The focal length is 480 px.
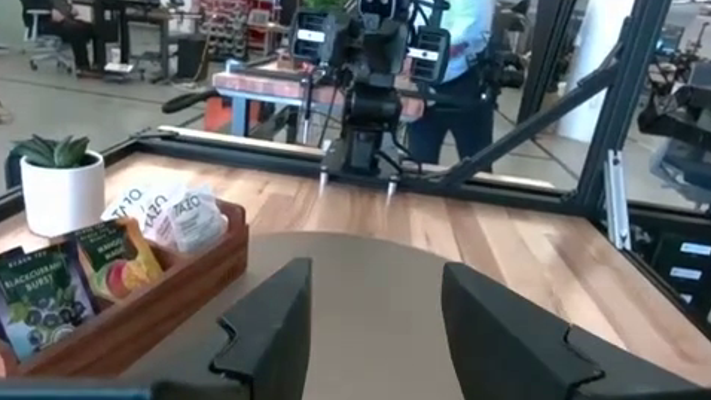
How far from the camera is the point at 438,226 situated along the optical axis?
2.144 ft

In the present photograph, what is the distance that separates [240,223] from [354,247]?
0.516 ft

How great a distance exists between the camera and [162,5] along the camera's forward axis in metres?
4.148

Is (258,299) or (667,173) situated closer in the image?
(258,299)

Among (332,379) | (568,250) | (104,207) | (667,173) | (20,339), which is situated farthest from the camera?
(667,173)

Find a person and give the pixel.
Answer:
[452,20]

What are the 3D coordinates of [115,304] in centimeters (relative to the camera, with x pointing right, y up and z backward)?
(-15.7, -6.8, -30.9)

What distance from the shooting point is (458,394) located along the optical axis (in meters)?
0.349

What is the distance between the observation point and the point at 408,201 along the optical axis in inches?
28.69

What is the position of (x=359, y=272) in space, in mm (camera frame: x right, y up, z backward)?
(3, -76, -500)

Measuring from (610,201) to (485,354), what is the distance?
2.334ft

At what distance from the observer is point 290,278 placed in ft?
0.308

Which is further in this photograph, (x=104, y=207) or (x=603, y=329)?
(x=104, y=207)

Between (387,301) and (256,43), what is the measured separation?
13.246 ft

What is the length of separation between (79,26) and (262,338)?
195.96 inches

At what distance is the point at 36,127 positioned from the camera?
124.21 inches

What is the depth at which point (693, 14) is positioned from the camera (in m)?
3.263

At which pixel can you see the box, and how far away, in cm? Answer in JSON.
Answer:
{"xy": [149, 304], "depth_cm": 33.4}

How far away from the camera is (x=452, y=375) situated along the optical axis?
0.368 meters
